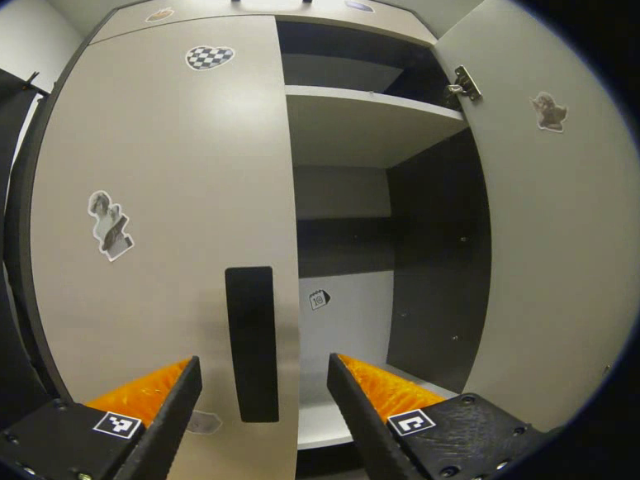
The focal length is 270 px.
Between the spot at x=453, y=208 and the spot at x=99, y=73, which is nearer the lens? spot at x=99, y=73
I need to know which is nearer the camera, the spot at x=68, y=130 or the spot at x=467, y=163. spot at x=68, y=130
If I'm looking through this camera, how far away is the spot at x=238, y=348 in centimeters? 17.5
Distance from camera: which is greater, the spot at x=302, y=106 or the spot at x=291, y=297? spot at x=302, y=106
Can you measure the spot at x=467, y=163 to the spot at x=68, y=130 in centimeters? 46.5
The spot at x=302, y=106 and the spot at x=238, y=348: distance in centimeters? 27.9
